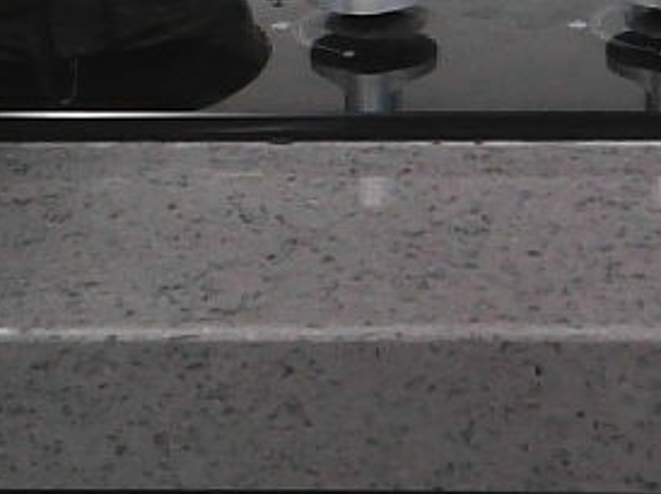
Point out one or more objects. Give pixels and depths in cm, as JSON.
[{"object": "black glass gas cooktop", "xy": [522, 37], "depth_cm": 84.8}]
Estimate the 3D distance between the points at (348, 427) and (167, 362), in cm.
3.9
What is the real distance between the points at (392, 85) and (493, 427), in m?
0.147
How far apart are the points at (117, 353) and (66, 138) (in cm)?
9.6
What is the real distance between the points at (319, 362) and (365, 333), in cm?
1.1
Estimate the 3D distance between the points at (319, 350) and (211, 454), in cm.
3.5
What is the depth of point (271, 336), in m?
0.235
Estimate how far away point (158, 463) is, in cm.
24.7
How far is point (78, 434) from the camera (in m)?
0.245
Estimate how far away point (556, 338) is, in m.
0.234
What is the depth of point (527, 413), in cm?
24.1
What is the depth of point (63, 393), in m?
0.241
